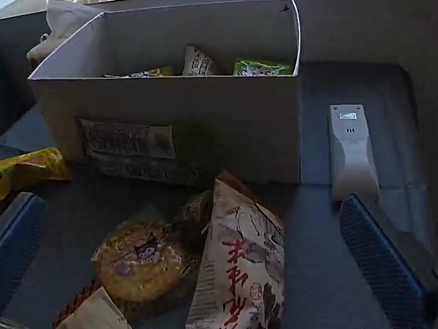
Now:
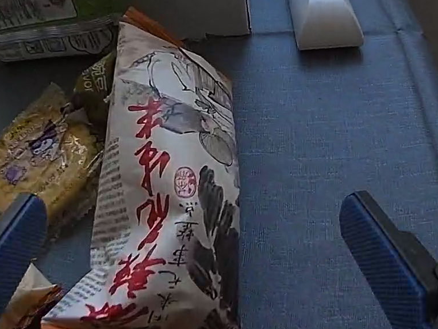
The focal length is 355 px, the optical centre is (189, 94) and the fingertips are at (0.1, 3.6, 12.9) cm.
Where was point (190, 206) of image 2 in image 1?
[258, 304]
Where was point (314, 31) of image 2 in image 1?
[345, 188]
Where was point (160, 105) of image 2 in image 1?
[243, 244]
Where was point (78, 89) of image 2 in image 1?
[179, 217]
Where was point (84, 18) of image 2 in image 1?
[181, 161]
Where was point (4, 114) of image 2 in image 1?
[106, 219]
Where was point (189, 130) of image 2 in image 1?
[259, 261]
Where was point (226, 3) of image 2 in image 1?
[285, 161]
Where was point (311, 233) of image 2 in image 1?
[325, 324]
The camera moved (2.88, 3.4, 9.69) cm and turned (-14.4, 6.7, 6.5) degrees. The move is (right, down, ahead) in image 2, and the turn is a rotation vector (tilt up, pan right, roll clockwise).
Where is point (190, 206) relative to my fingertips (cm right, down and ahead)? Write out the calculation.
Match in image 1: (258, 304)
Lens distortion: too large to triangulate
Depth by eye ≈ 11.4 cm
Right of the camera = (x − centre x) × depth / focal length = (190 − 189) × 11.4 / 355 = 0.0 cm
Down from the camera = (y − centre y) × depth / focal length = (206 − 94) × 11.4 / 355 = 3.6 cm
Offset = (right, down, depth) − fingertips = (0.0, 3.6, 11.4) − (0.1, 3.6, 12.9) = (-0.1, 0.0, -1.5) cm
Between the fingers? yes
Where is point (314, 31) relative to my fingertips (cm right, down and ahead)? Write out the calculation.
Match in image 1: (345, 188)
Lens distortion: too large to triangulate
Depth by eye ≈ 21.3 cm
Right of the camera ≈ 7.9 cm
Down from the camera ≈ -4.0 cm
Offset = (right, down, depth) − fingertips = (7.9, -4.0, 21.3) − (0.1, 3.6, 12.9) = (7.8, -7.6, 8.4) cm
Between the fingers? no
